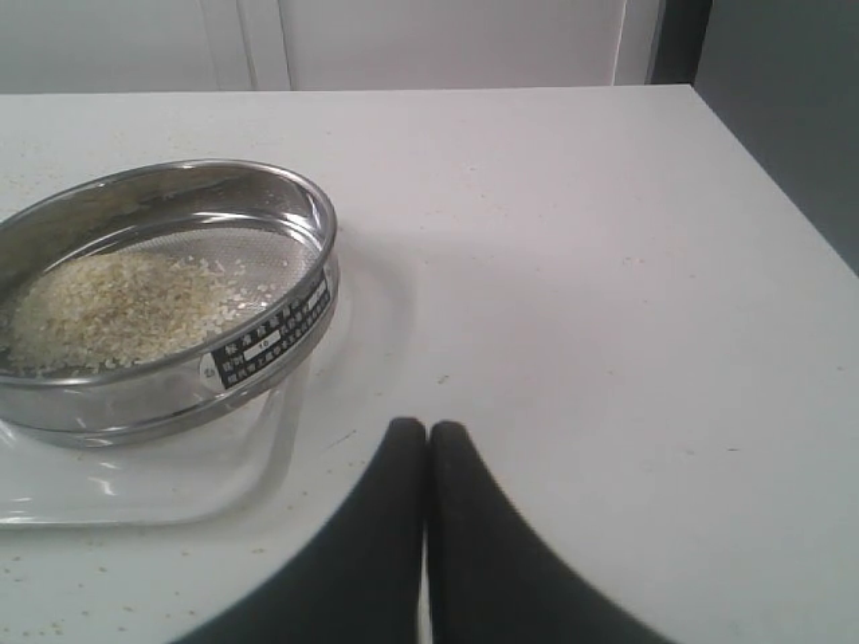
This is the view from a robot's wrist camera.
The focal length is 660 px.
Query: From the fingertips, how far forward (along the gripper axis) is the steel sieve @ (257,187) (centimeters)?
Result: 33.5 centimeters
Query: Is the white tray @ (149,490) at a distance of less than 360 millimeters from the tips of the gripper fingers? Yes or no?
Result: yes
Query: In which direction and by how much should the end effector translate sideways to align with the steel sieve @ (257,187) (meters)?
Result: 0.108 meters to the left
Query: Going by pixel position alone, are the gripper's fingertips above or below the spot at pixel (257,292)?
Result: below
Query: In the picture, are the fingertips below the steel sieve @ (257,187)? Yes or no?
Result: yes
